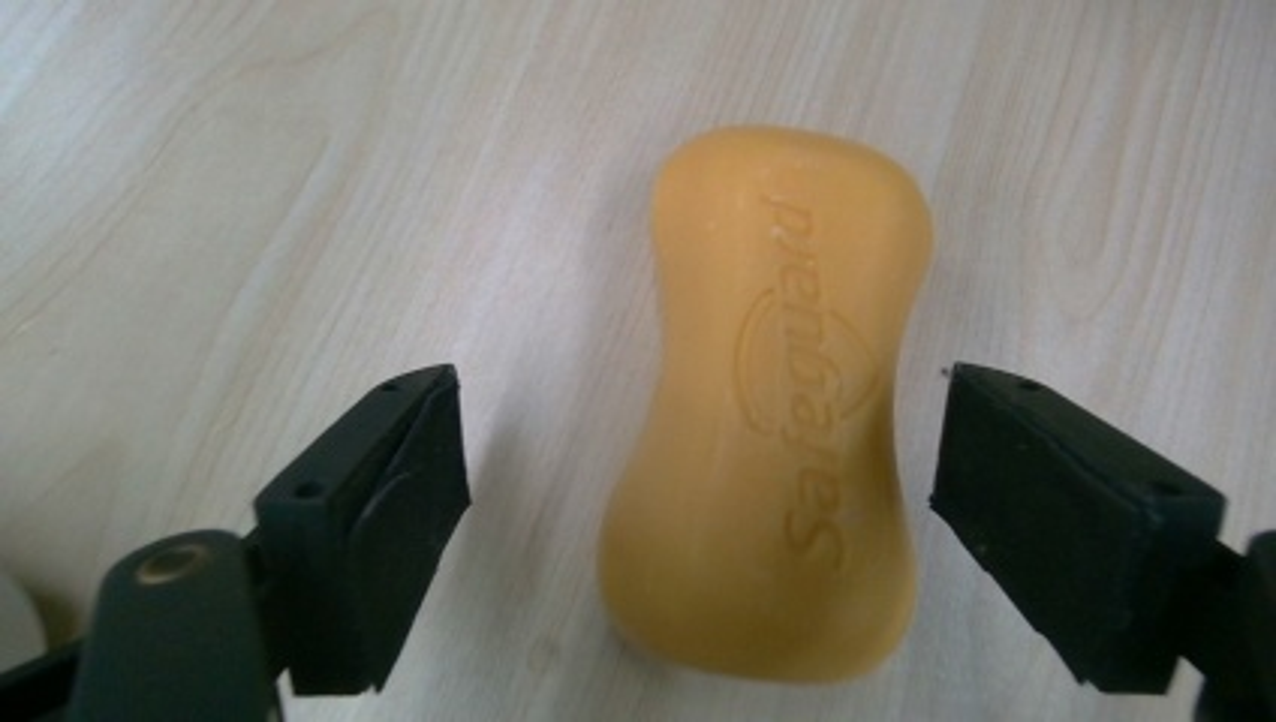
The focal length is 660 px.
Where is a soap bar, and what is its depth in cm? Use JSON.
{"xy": [774, 407], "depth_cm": 9.8}
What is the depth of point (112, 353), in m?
0.122
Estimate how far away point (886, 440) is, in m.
0.096
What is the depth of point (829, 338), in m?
0.102
